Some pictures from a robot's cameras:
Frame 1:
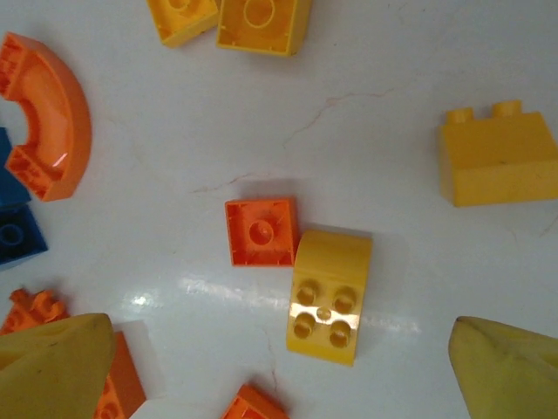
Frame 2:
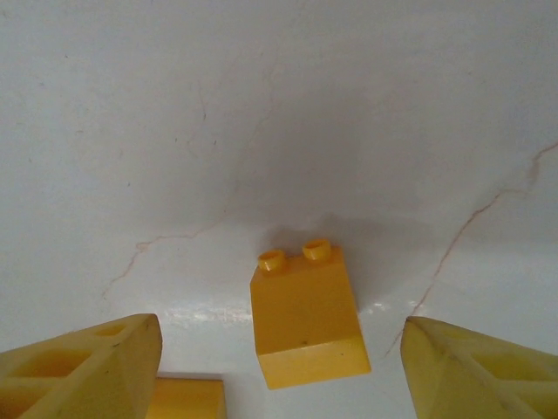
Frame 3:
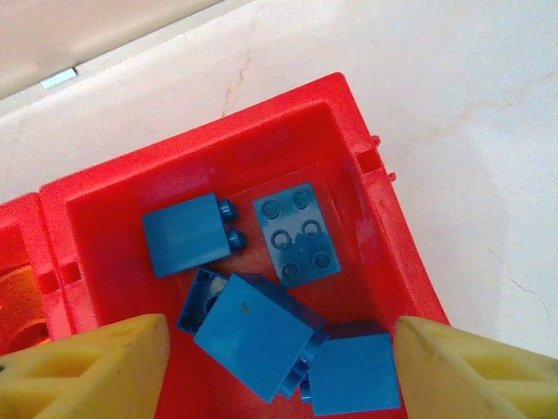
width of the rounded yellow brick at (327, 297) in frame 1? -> Approximately 3.1 centimetres.
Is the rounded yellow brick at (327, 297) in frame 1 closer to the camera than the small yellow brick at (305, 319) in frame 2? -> No.
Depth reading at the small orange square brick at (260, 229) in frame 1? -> Approximately 16.2 centimetres.
